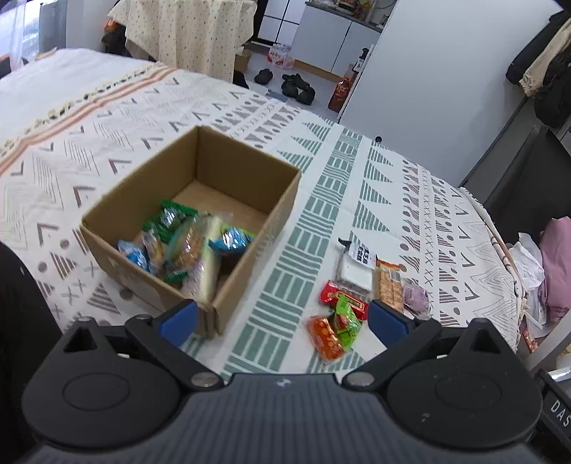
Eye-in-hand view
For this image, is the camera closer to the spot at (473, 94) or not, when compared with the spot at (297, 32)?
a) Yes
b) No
a

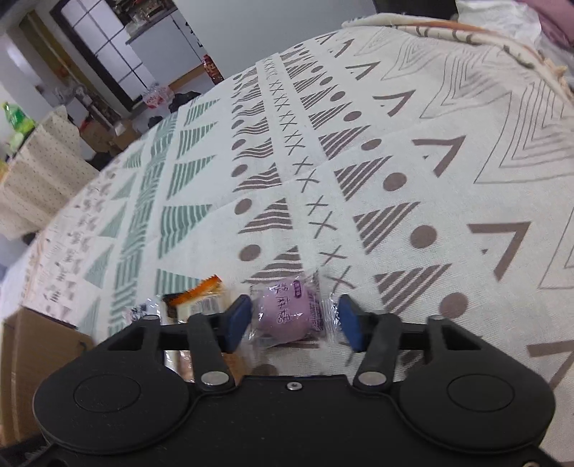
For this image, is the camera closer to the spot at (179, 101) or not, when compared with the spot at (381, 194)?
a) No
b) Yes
a

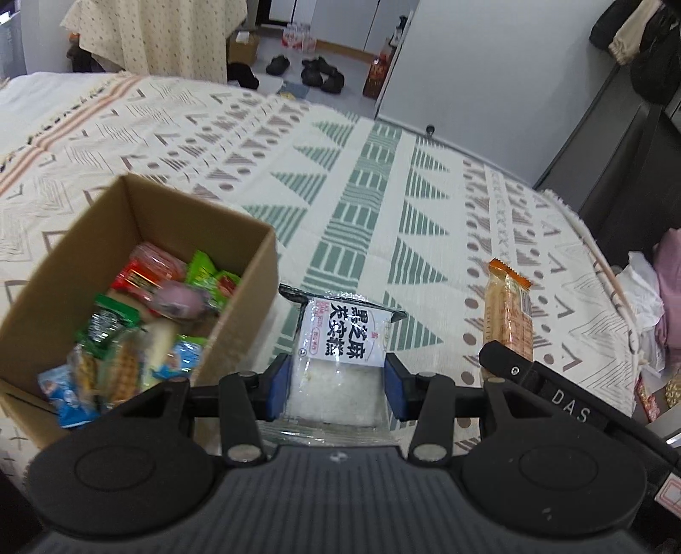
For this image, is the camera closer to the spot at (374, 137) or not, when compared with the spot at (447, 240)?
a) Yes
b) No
b

